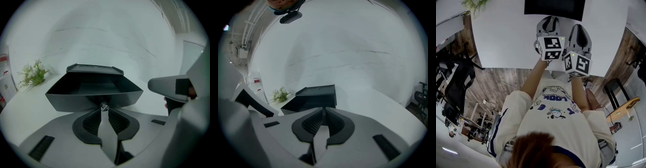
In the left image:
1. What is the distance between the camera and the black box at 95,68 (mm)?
approximately 221 millimetres
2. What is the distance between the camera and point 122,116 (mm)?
approximately 60 millimetres
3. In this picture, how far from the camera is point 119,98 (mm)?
approximately 115 millimetres
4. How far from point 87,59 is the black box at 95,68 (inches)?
approximately 4.8 inches
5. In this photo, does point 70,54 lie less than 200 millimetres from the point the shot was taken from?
no
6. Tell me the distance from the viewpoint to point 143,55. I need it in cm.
approximately 35.5 centimetres
